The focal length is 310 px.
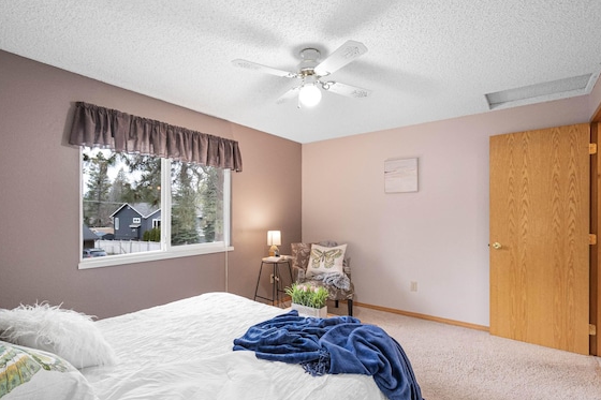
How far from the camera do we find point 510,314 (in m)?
3.16

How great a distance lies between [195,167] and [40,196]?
4.93 ft

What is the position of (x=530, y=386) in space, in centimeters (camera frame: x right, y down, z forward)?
(176, 143, 229)

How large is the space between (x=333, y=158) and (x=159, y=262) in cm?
276

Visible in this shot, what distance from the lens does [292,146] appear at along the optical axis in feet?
16.1

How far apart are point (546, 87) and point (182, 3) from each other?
3.17 meters

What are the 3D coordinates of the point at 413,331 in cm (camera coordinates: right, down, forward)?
(127, 148, 341)

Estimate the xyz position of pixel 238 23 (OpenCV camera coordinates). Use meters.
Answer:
(-0.37, -1.08, 1.94)

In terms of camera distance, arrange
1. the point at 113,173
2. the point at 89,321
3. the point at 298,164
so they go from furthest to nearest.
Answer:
the point at 298,164
the point at 113,173
the point at 89,321

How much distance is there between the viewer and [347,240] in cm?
455

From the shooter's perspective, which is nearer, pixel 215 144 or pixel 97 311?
pixel 97 311

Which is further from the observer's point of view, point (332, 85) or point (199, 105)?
point (199, 105)

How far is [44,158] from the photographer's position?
98.8 inches

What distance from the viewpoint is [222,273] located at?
3.79 meters

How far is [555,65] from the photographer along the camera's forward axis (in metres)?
2.40

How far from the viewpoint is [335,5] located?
1760 mm

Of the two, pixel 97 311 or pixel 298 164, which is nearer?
pixel 97 311

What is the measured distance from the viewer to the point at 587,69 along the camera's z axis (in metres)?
2.43

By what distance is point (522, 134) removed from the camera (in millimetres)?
3169

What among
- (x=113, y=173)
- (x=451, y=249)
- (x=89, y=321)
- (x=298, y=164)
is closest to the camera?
(x=89, y=321)

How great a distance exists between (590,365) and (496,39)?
9.29 ft

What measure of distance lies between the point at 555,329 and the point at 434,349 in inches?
46.9

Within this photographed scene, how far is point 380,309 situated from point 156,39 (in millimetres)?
3865
